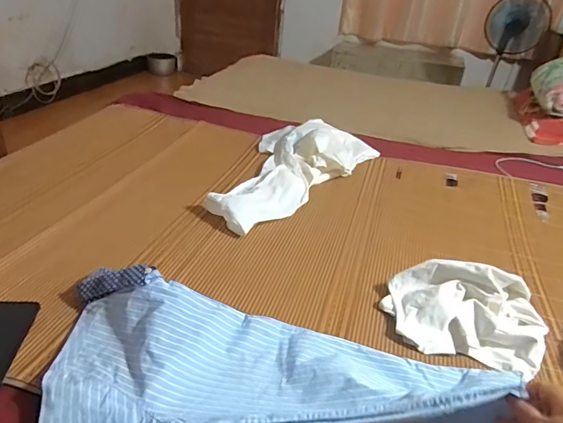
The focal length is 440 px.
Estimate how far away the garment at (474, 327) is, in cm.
71.6
